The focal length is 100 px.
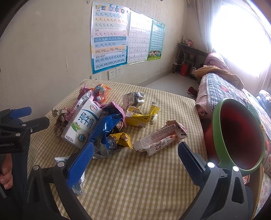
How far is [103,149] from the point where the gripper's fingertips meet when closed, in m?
0.087

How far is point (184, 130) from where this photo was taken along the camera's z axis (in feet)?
0.777

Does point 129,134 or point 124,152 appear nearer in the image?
point 124,152

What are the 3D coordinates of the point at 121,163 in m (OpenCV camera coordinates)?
(-0.031, 0.107, 0.205)

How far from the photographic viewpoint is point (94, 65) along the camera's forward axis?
68.7 centimetres

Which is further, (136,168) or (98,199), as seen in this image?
(136,168)

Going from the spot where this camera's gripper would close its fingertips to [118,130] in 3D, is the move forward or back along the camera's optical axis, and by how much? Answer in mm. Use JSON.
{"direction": "forward", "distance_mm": 95}

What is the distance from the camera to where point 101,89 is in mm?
316

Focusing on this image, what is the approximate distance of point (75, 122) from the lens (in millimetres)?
193

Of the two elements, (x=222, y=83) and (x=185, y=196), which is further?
(x=222, y=83)

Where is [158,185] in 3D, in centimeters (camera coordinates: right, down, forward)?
(4.6, 14.5, 17.3)

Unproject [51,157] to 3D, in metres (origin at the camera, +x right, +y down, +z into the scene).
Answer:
(-0.213, 0.109, 0.181)

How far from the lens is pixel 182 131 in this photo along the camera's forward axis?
23.9 centimetres

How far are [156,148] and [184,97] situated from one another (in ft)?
1.074

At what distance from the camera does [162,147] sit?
0.717 feet

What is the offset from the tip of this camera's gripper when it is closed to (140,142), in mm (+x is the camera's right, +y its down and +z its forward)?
(9, 24, 88)

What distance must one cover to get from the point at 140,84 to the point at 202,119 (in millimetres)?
1078

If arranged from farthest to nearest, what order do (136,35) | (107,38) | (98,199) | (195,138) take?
(136,35)
(107,38)
(195,138)
(98,199)

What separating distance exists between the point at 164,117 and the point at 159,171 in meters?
0.178

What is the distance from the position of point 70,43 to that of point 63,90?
1.049 ft

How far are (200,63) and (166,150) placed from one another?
8.329 feet

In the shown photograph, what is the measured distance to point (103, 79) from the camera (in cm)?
82.6

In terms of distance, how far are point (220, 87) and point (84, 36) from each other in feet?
3.279

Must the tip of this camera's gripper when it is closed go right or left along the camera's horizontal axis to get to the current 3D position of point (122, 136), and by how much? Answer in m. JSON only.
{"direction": "left", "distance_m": 0.028}

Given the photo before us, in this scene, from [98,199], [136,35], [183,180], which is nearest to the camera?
[98,199]

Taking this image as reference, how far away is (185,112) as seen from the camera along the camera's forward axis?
355 mm

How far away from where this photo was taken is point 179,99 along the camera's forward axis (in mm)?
421
